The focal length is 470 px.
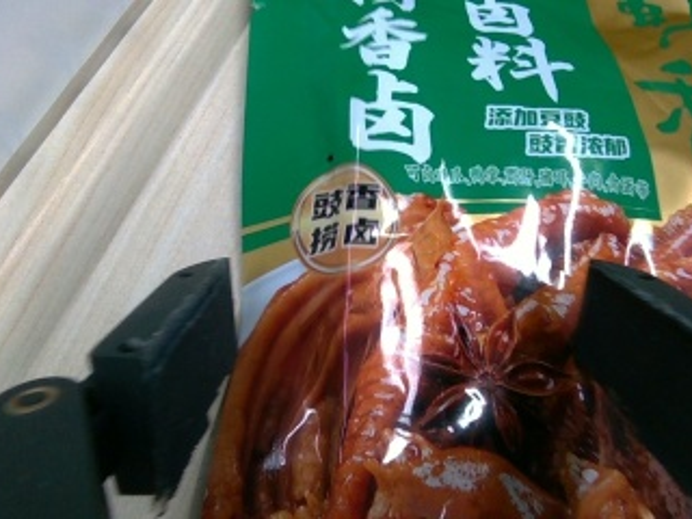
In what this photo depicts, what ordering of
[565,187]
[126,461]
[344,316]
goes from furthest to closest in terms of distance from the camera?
[565,187] → [344,316] → [126,461]

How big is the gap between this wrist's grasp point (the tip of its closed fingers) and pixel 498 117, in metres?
0.049

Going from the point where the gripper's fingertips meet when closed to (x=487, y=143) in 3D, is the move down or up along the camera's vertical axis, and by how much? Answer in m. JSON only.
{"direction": "up", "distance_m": 0.036}

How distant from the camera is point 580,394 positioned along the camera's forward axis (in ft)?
0.264

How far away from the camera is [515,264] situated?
89mm

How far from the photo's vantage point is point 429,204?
0.107 m

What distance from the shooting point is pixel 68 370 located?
0.104 m

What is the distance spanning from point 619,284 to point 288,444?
0.204 ft

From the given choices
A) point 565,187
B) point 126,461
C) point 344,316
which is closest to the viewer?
point 126,461

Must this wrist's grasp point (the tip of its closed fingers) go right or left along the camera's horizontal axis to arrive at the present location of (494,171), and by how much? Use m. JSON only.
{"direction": "right", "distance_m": 0.021}

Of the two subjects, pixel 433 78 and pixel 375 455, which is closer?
pixel 375 455

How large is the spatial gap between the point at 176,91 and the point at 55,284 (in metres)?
0.062

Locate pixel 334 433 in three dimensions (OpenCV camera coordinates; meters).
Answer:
(-0.002, 0.029, 0.078)

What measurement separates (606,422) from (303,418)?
0.171 ft

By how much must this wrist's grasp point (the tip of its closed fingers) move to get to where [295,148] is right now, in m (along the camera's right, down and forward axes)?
(-0.027, -0.035, 0.005)

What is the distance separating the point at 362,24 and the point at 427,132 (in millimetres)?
40

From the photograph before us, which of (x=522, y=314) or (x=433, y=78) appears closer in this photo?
(x=522, y=314)

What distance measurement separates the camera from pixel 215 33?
0.145m

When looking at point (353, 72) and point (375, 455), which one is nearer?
point (375, 455)

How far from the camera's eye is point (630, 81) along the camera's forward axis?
12.2 centimetres

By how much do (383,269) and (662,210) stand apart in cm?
6.1

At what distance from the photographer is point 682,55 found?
0.128 m

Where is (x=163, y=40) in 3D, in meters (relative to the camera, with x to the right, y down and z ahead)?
(-0.055, -0.066, 0.143)

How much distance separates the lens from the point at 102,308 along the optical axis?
110 mm

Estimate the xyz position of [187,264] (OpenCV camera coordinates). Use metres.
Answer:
(-0.038, 0.001, 0.115)

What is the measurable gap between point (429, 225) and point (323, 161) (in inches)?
1.22

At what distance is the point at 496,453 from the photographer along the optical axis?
7.6 centimetres
